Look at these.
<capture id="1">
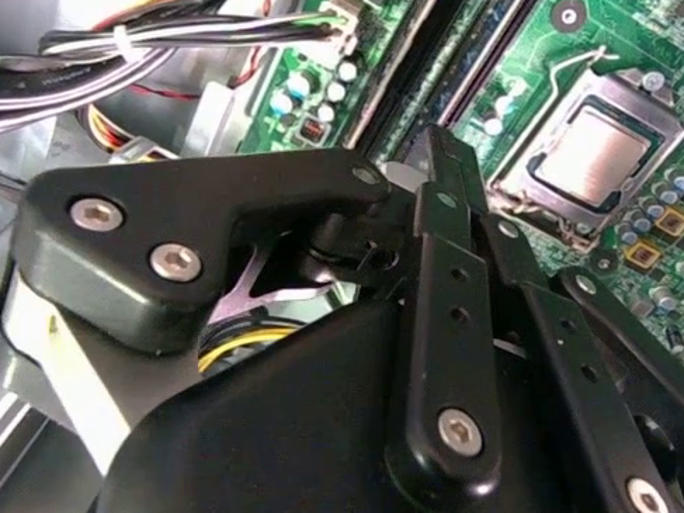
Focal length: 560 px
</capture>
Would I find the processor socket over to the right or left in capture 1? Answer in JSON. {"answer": "right"}
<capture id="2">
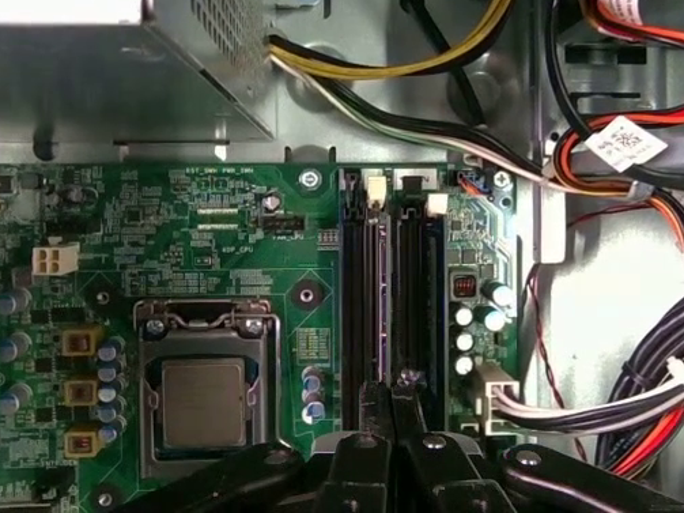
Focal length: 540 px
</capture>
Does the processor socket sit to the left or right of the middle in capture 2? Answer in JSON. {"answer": "left"}
